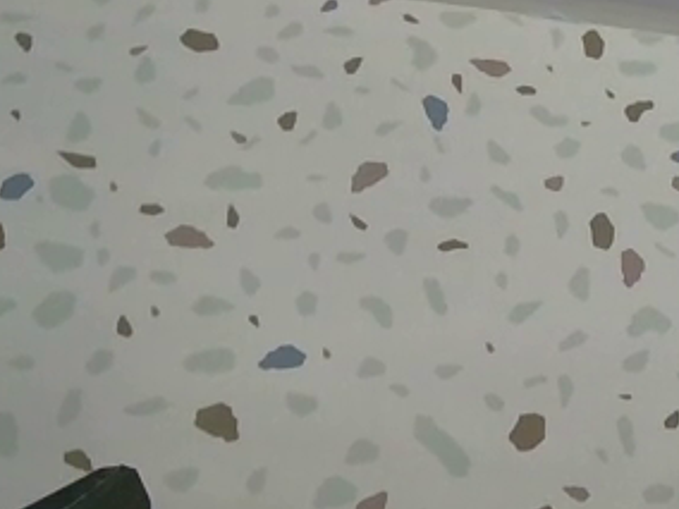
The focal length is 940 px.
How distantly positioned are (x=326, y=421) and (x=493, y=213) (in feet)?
0.434

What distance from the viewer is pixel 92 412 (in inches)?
15.34

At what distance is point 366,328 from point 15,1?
24.6cm

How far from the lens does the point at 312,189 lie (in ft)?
1.470

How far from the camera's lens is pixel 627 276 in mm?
433

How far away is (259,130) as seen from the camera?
0.464m

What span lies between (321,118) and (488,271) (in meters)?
0.114

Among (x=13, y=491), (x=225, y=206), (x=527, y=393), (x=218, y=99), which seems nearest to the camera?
(x=13, y=491)

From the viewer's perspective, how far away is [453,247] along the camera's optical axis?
43.6 centimetres

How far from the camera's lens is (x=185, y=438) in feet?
1.265

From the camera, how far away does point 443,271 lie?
0.429 m

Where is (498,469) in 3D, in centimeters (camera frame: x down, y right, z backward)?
(9.1, 6.7, -38.3)

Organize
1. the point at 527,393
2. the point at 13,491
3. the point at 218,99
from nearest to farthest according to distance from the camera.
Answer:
the point at 13,491 < the point at 527,393 < the point at 218,99

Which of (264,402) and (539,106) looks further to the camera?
(539,106)

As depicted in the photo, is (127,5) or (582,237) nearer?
(582,237)

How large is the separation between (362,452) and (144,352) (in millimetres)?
101

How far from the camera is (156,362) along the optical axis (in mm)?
402

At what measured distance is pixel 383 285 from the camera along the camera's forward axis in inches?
16.71

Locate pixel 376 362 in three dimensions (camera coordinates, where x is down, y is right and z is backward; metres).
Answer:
(0.047, 0.017, -0.405)

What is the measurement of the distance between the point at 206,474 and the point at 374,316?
9.9cm

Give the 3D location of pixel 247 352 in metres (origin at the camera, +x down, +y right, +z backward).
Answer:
(0.042, -0.038, -0.405)

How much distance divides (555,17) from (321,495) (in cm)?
29.4

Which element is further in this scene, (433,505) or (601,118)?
(601,118)
